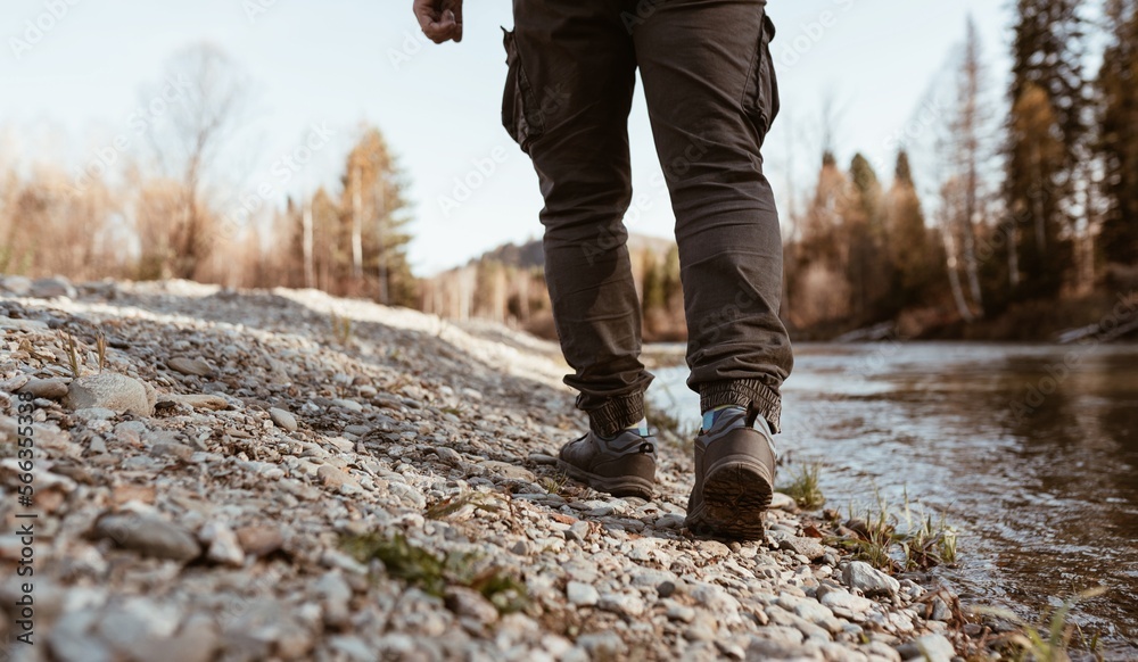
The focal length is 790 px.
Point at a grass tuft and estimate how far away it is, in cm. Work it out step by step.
Position in the image: (438, 570)
Opposite edges: (340, 540), (527, 597)
Apparent span = √((527 − 340)² + (597 − 540)²) = 195 px
Physical span ≈ 17.2 cm
Distance from the camera = focal length × physical span / apparent span = 790 × 17.2 / 195 = 69.7 cm
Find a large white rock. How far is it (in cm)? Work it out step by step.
Position in the image: (109, 394)
Opposite edges: (67, 389), (153, 400)
Apparent span = √((153 − 67)² + (400 − 389)²) = 87 px
Physical span ≈ 10.6 cm
Distance from the camera = focal length × physical span / apparent span = 790 × 10.6 / 87 = 96.3 cm
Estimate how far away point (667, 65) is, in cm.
97.0
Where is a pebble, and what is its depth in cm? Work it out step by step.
Position in the image: (149, 536)
Opposite edges: (98, 523), (200, 549)
Apparent span = √((200 − 98)² + (549 − 523)²) = 105 px
Physical span ≈ 8.3 cm
Distance from the camera = focal length × physical span / apparent span = 790 × 8.3 / 105 = 62.4 cm
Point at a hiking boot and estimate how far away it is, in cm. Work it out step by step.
Position in the image: (732, 478)
Opposite edges: (722, 537), (743, 411)
Apparent span = √((743 − 722)² + (537 − 411)²) = 128 px
Physical span ≈ 14.7 cm
Distance from the camera = focal length × physical span / apparent span = 790 × 14.7 / 128 = 90.7 cm
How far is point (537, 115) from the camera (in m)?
1.116
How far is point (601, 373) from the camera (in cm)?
114.5
